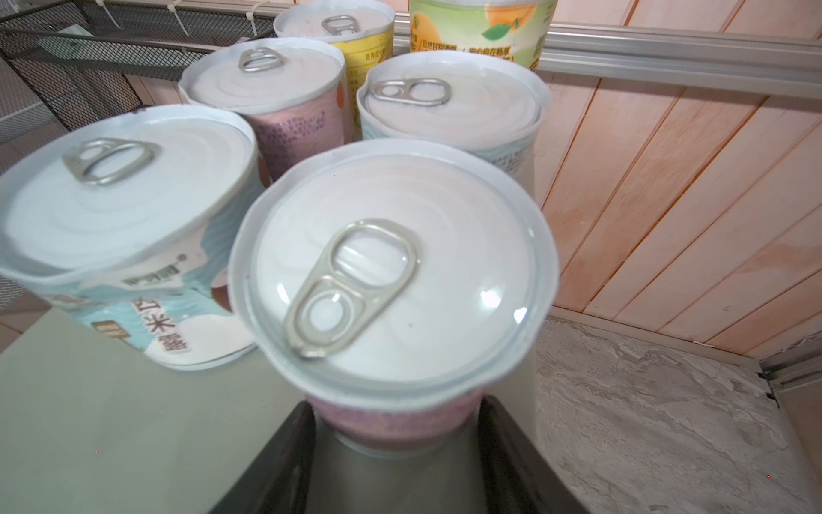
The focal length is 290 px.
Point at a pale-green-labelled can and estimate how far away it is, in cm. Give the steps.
Pixel: (448, 106)
Opposite edges: (367, 77), (537, 133)
Span in the image = √((537 - 367)² + (133 - 77)²) = 179 px
Actual span ≈ 7.2 cm
Distance from the camera = focal length · actual span / span in the image = 290 · 7.2 / 179 = 11.7 cm
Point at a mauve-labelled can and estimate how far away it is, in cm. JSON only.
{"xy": [266, 89], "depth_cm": 12.4}
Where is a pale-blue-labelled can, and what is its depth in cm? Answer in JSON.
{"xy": [124, 213], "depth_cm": 8.0}
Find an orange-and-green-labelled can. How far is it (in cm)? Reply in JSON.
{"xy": [480, 27], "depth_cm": 12.9}
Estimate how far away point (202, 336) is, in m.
0.104
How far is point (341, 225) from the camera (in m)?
0.075
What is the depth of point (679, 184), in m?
0.343
